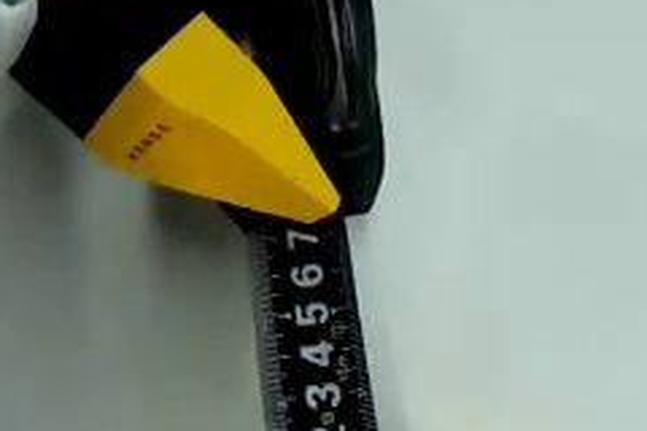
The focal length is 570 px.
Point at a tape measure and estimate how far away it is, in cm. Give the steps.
Location: (322, 424)
Endpoints: (263, 383), (367, 366)
Size in the image = √((367 - 263)² + (383 - 366)²) = 105 px
Actual size ≈ 2.3 cm
Distance = focal length × actual size / size in the image = 570 × 2.3 / 105 = 12.5 cm
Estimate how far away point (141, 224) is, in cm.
16.0
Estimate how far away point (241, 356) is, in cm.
14.1
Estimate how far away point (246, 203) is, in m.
0.11
